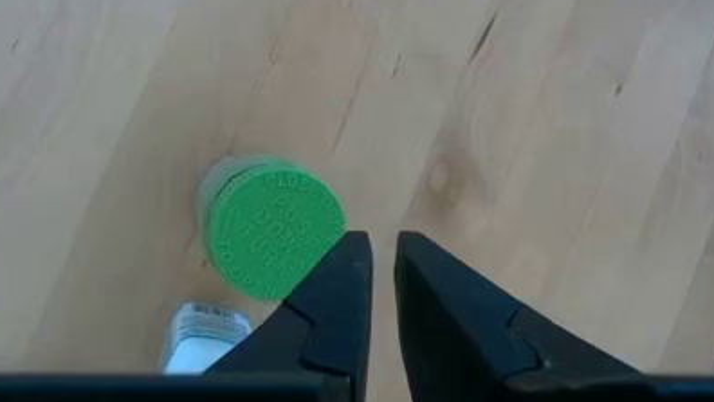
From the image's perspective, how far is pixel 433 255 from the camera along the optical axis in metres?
0.098

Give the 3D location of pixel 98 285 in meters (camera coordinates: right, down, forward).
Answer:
(-0.115, 0.038, 0.256)

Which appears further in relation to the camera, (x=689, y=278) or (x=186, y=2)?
(x=689, y=278)

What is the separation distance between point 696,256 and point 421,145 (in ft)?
0.628

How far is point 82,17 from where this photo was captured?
0.244 m

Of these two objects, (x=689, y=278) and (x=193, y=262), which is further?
(x=689, y=278)

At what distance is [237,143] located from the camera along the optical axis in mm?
271

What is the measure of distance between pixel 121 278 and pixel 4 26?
120 mm

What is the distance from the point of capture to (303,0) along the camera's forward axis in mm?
276

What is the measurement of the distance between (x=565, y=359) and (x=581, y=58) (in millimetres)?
297

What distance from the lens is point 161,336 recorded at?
0.878ft

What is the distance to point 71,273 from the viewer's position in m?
0.252

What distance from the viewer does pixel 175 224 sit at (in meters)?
0.265

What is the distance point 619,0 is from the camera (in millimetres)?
330

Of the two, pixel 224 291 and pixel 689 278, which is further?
pixel 689 278

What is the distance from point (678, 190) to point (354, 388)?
1.136 feet

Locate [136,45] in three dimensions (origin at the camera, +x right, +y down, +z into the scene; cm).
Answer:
(-9.9, -6.9, 25.3)

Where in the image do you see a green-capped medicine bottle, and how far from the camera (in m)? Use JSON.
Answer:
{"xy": [276, 229], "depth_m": 0.188}
